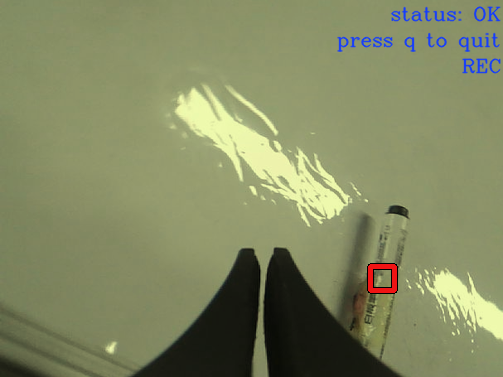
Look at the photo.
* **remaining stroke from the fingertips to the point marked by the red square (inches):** 5.0
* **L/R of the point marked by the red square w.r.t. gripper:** right
